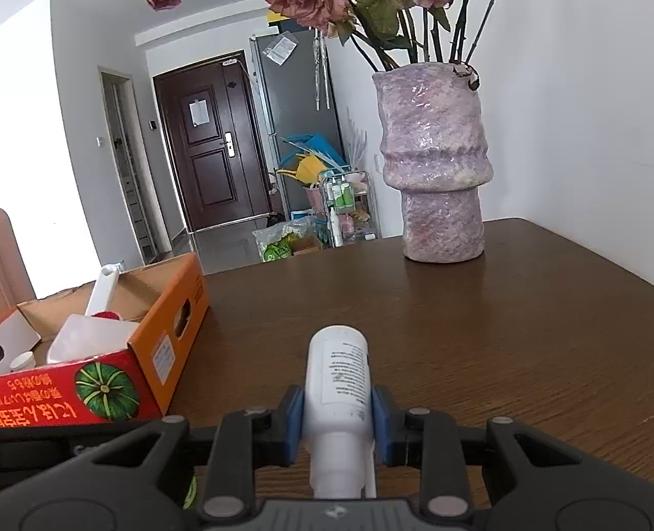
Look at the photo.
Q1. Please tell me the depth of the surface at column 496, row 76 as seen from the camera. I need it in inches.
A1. Roughly 22.2 inches

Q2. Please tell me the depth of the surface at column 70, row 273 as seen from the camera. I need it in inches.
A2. Roughly 100.1 inches

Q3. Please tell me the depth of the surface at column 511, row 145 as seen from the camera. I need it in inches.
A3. Roughly 23.1 inches

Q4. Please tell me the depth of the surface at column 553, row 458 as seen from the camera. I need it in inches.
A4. Roughly 2.6 inches

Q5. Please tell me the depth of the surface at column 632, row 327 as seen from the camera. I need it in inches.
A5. Roughly 10.1 inches

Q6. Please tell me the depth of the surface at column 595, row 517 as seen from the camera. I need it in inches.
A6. Roughly 1.6 inches

